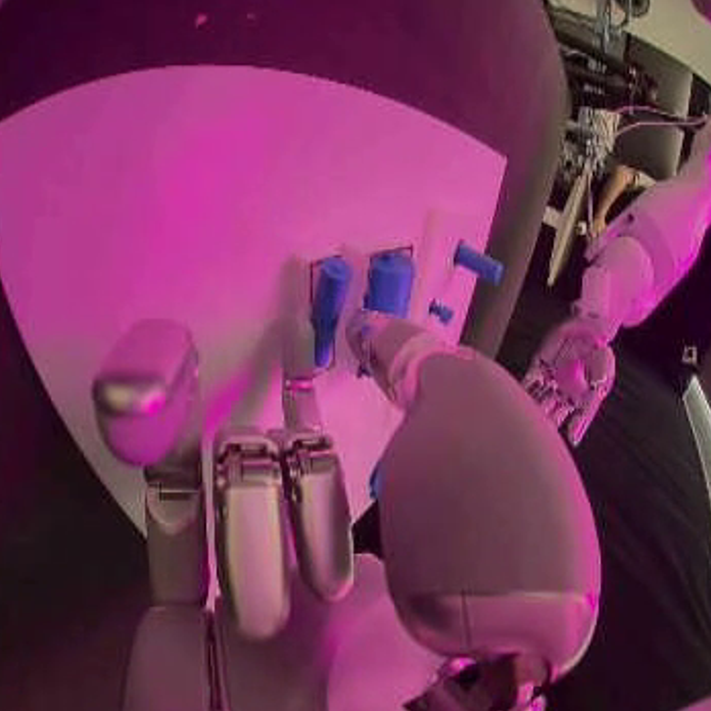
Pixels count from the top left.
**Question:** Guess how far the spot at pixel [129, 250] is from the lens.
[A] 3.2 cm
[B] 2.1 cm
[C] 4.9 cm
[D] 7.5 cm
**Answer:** [D]

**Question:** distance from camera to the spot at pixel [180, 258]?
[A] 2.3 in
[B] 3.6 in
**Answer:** [B]

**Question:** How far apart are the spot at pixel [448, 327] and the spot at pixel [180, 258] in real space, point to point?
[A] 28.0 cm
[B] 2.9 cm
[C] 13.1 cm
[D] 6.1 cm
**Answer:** [A]

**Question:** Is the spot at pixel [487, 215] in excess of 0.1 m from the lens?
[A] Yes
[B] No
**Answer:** [A]

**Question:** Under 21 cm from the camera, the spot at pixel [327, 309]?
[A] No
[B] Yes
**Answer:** [B]

